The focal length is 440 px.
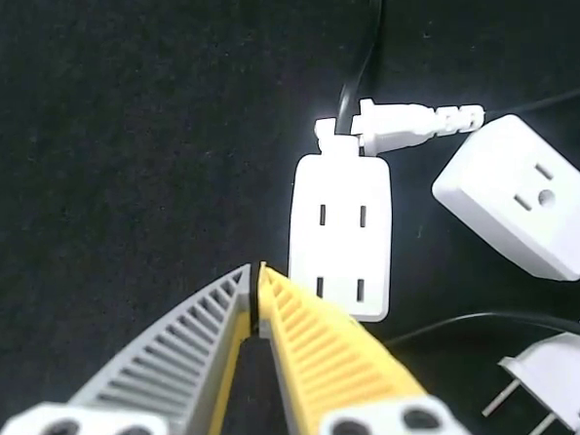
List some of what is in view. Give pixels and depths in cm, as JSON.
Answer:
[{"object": "chunkier socket block", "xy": [516, 196], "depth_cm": 13.0}, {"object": "flat white outlet", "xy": [340, 236], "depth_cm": 12.9}, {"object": "slim white plug", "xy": [418, 126], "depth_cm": 14.0}, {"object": "loose two-prong plug", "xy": [550, 375], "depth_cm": 13.1}]

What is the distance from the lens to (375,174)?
133mm

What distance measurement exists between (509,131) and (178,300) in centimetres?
11.5

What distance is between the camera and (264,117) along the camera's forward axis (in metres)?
0.158

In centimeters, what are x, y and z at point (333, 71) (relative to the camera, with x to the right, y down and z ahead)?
(1.6, -5.3, 16.2)

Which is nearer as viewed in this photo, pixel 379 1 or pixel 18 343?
pixel 18 343

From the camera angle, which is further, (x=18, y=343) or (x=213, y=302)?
(x=18, y=343)

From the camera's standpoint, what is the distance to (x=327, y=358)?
9.3 cm

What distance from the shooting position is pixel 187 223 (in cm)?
15.1

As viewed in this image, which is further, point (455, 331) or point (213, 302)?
point (455, 331)

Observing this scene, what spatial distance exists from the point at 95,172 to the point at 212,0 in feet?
0.257

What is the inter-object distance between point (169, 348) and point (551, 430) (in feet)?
0.400

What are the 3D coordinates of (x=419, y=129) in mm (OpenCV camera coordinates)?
(41, -28, 140)

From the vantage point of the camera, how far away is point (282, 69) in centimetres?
16.2

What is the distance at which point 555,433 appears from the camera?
0.140 meters

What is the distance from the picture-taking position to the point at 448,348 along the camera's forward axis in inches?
5.65

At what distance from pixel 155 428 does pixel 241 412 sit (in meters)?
0.075

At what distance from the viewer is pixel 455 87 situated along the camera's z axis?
0.529 feet
